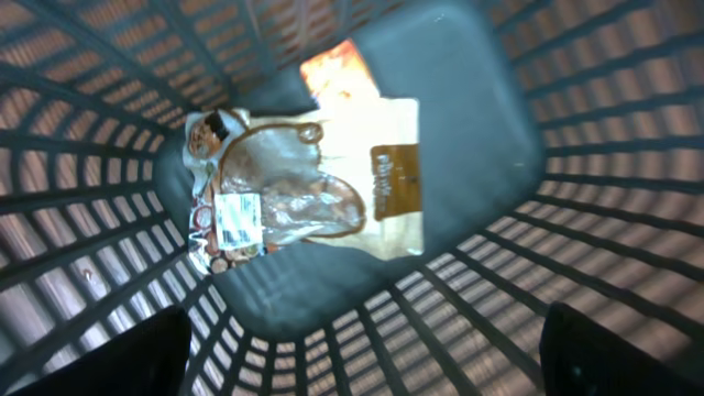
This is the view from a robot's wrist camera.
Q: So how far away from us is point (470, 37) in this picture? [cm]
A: 35.7
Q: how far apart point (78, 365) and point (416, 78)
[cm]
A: 34.4
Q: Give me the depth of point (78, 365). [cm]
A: 6.3
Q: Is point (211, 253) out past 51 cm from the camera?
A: no
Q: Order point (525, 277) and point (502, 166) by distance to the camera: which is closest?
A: point (525, 277)
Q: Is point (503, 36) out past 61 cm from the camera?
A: no
